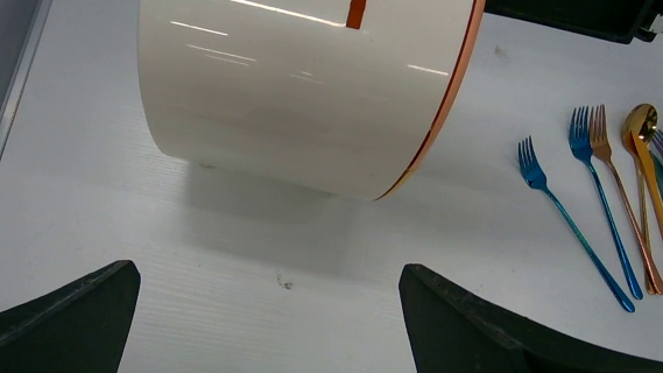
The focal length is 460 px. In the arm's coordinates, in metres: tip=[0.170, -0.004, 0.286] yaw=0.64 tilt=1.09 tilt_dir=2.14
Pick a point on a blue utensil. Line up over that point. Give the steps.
Blue utensil: at (531, 171)
Going straight down, the gripper lands at: (239, 296)
Error right in the picture: about 0.306 m
Error up in the picture: about 0.133 m
Picture right, in the arm's axes = (cos(yaw), sin(yaw)) = (cos(0.64), sin(0.64)) = (0.802, 0.597)
Picture up, in the arm's axes = (-sin(yaw), cos(yaw)) = (-0.597, 0.802)
Move = error right * picture right + error up * picture up = 0.306 * (0.802, 0.597) + 0.133 * (-0.597, 0.802) = (0.166, 0.289) m
Goal = tip + move = (0.170, -0.004) + (0.166, 0.289) = (0.336, 0.285) m
Distance to move = sqrt(0.166^2 + 0.289^2) = 0.333 m
Lined up already (within 0.02 m)? 0.333 >= 0.02, so no
